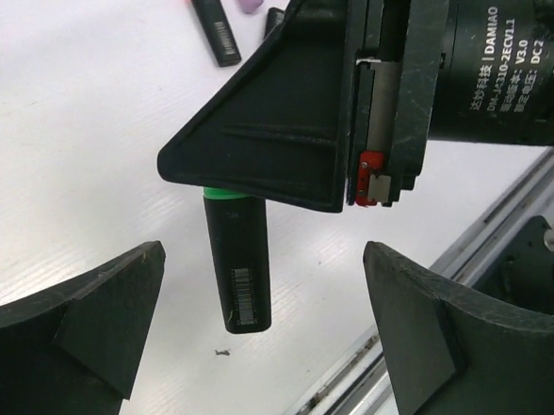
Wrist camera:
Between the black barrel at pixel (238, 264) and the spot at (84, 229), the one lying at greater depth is the spot at (84, 229).
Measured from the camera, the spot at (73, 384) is 8.6 centimeters away.
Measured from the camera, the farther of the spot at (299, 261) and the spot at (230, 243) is the spot at (299, 261).
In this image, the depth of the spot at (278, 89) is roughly 13.3 centimeters.
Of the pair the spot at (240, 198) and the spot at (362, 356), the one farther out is the spot at (362, 356).
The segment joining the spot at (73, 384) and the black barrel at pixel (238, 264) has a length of 9.0 centimeters.
